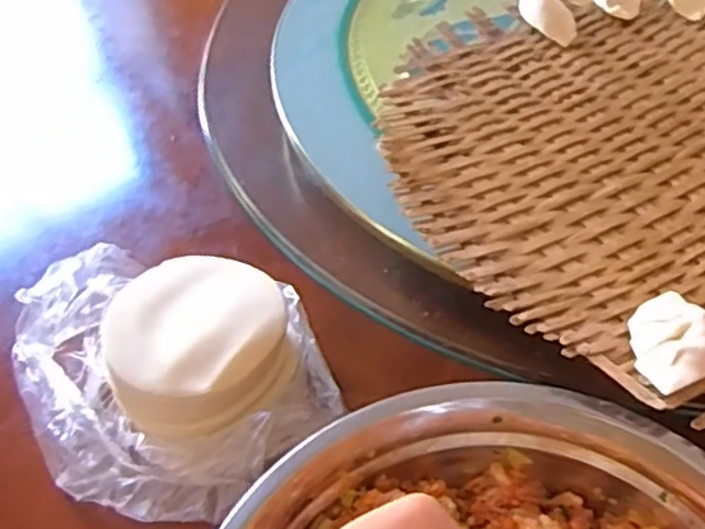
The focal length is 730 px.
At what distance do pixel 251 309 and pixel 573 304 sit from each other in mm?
157

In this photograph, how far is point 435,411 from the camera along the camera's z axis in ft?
1.070

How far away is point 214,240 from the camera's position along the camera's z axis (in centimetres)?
50.1

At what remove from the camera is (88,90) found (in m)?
0.889

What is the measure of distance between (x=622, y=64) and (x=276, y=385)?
1.107 feet

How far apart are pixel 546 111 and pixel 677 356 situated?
224mm

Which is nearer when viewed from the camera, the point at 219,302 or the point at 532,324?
the point at 532,324

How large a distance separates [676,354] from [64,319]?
13.07 inches

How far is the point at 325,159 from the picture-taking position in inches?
19.09

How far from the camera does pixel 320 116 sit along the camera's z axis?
0.521 meters

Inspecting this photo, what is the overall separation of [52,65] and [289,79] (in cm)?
40.1

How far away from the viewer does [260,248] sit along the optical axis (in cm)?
48.9

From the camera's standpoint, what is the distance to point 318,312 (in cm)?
44.3

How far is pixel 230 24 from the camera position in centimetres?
60.0

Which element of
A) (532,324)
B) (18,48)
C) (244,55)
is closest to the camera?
(532,324)

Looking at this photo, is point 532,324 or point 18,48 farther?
point 18,48

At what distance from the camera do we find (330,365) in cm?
41.2

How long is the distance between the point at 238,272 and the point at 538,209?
0.554 feet

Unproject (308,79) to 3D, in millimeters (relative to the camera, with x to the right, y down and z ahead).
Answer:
(-31, -135, 551)

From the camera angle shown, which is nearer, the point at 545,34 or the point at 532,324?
the point at 532,324

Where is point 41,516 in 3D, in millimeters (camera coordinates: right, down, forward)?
(-155, 126, 368)

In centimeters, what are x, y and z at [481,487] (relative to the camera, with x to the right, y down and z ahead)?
(6.0, 10.4, 33.2)

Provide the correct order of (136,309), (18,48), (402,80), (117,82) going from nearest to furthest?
(136,309), (402,80), (18,48), (117,82)
